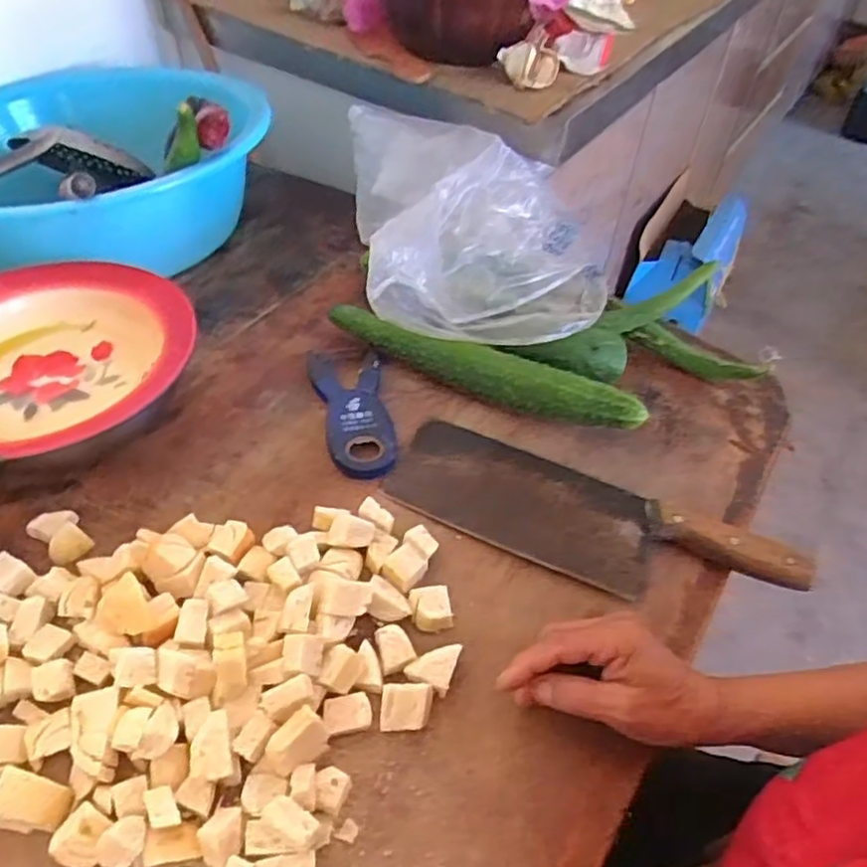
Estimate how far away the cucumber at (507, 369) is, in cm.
61.4
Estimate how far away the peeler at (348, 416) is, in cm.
60.3
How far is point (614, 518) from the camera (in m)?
0.54
